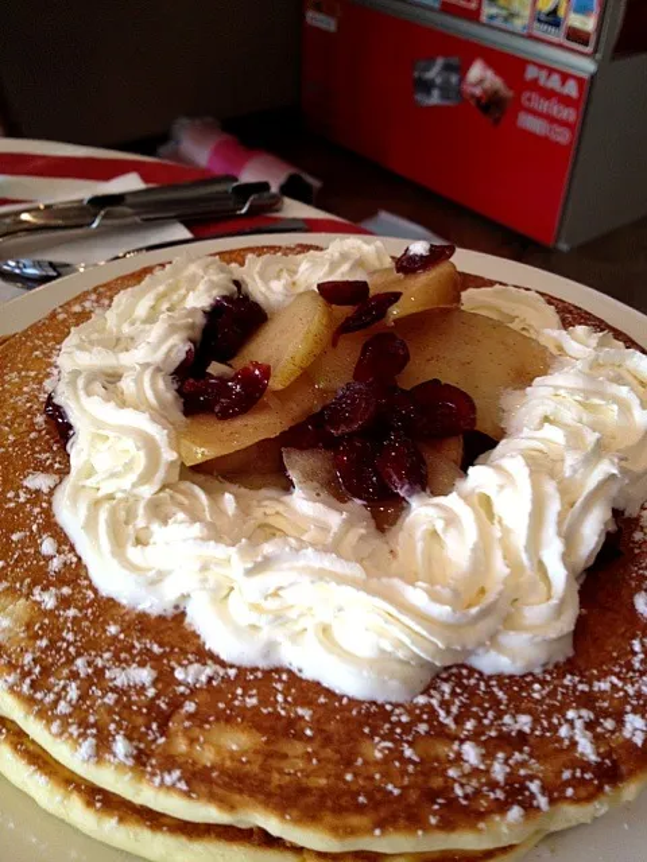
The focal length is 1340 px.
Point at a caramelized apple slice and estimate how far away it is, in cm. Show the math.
Position in the image: (471, 358)
Edge pixels: (395, 327), (531, 381)
Size in the image = √((531 − 395)² + (381 − 327)²) = 146 px
Real size ≈ 4.3 cm
Depth = focal length × real size ÷ size in the image = 1340 × 4.3 ÷ 146 = 39.5 cm
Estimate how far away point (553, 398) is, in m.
0.38
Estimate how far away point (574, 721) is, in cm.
32.1
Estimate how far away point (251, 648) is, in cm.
32.6
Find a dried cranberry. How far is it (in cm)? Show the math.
Position in the image: (225, 392)
Edge pixels: (183, 403), (268, 380)
Size in the image = √((268 − 183)² + (403 − 380)²) = 88 px
Real size ≈ 2.4 cm
Depth = focal length × real size ÷ size in the image = 1340 × 2.4 ÷ 88 = 36.5 cm
